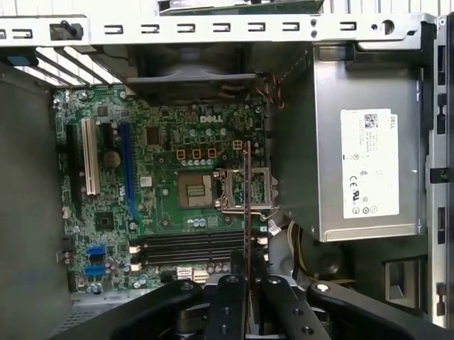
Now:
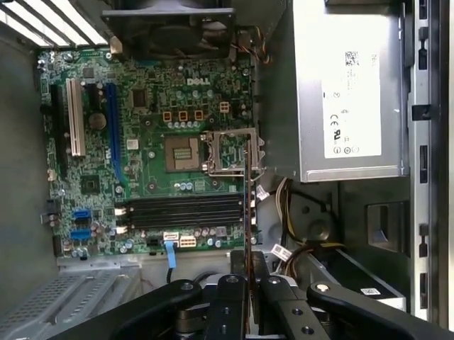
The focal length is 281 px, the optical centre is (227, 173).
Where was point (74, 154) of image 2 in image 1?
[89, 193]
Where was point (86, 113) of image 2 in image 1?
[101, 151]
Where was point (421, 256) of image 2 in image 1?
[438, 314]
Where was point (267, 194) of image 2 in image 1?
[278, 229]
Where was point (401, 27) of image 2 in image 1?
[419, 90]
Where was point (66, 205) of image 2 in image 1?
[80, 242]
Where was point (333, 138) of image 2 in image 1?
[352, 199]
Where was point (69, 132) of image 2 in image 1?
[84, 171]
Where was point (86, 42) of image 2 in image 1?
[100, 82]
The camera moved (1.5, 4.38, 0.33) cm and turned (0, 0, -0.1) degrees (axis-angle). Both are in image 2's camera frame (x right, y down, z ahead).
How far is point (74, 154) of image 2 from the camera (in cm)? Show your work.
In image 1: (89, 193)
Lens distortion: small
Corrected for the turn = (89, 193) rotated by (0, 0, 0.1) degrees = (89, 193)
Disparity in y = 193 − 154 = 39 px
Pixels from centre = 193 − 173 = 20 px
Depth = (focal length × move down − pixels from centre × move ahead) / disparity = (281 × 4.38 − 20 × 0.33) / 39 = (1230.78 − 6.6) / 39 = 1224.18 / 39 = 31.4 cm
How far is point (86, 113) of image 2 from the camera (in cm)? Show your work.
In image 1: (101, 151)
Lens distortion: small
Corrected for the turn = (101, 151) rotated by (0, 0, 0.1) degrees = (101, 151)
Disparity in y = 151 − 113 = 38 px
Pixels from centre = 151 − 173 = -22 px
Depth = (focal length × move down − pixels from centre × move ahead) / disparity = (281 × 4.38 − (-22) × 0.33) / 38 = (1230.78 − (-7.26)) / 38 = 1238.04 / 38 = 32.6 cm
